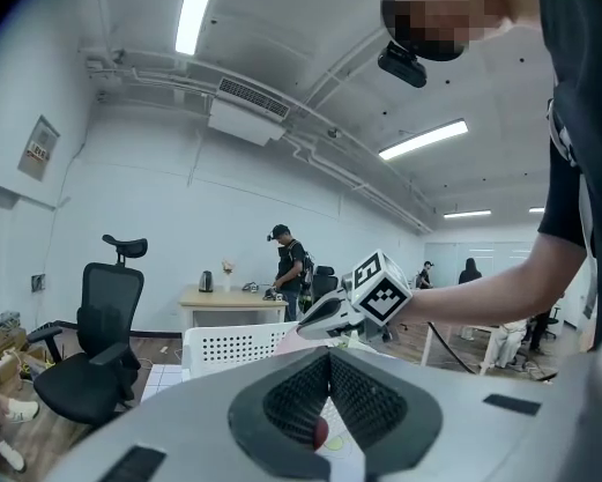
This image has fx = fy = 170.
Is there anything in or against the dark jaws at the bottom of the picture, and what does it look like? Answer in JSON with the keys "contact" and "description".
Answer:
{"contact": "unclear", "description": "a small dark red, rounded thing is visible by the jaws, but it's hard to tell whether they are touching it"}
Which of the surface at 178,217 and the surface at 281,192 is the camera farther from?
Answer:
surface at 281,192
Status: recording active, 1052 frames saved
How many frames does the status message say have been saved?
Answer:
1052 frames
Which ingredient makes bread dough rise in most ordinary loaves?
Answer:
Yeast
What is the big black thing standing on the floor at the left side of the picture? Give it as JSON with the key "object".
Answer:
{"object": "office chair with a headrest"}
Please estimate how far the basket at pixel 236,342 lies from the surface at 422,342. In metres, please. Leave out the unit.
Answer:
3.26
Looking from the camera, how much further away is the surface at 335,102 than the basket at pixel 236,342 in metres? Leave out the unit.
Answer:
1.93
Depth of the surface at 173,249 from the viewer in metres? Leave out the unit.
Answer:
2.05
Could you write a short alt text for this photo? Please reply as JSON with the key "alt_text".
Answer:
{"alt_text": "Wide-angle view from a gripper in a white-walled room, with people in dark clothes, office chairs and a light wooden table"}
